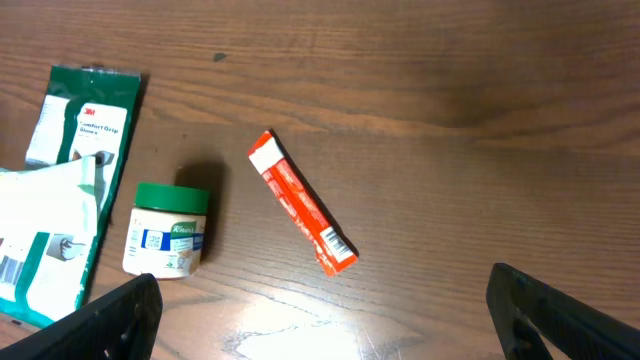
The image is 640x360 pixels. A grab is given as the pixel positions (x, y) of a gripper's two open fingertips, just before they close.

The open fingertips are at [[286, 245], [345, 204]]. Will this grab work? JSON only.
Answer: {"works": true}

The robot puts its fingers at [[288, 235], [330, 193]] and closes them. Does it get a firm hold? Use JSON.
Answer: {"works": true}

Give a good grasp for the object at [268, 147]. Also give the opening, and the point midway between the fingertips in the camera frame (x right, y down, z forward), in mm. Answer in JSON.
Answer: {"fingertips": [[278, 214], [318, 185]], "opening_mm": 50, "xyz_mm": [-18, 21, 321]}

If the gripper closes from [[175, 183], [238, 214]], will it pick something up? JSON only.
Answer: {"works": false, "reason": "finger_hits_object"}

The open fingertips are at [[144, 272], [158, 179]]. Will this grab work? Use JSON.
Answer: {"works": true}

